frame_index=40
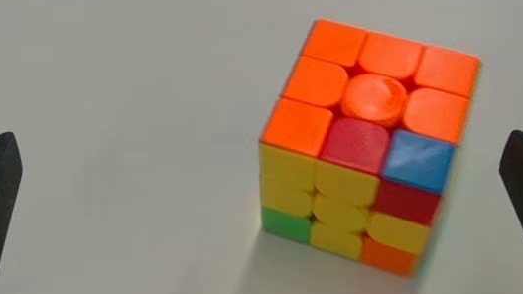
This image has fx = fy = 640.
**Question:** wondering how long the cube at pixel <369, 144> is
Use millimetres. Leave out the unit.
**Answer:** 77

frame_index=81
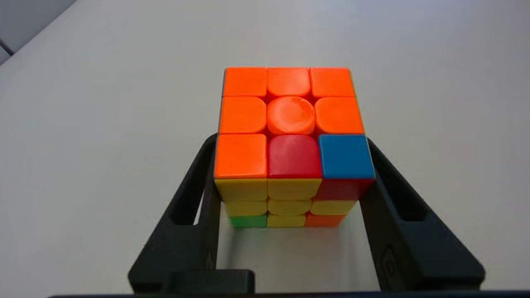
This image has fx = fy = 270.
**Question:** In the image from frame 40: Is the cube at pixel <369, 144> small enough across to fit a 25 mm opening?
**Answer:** No

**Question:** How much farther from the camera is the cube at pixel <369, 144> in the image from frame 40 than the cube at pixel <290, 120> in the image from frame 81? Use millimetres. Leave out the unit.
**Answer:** 83

